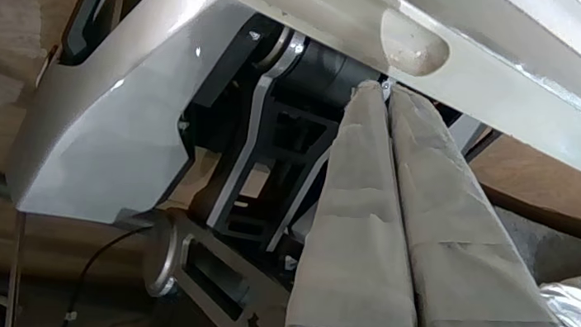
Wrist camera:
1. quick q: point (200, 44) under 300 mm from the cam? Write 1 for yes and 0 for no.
0
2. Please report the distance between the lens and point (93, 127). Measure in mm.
The depth is 696 mm.
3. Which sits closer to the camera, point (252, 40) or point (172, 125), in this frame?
Point (252, 40) is in front.
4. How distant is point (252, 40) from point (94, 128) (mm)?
Best guess: 247 mm.
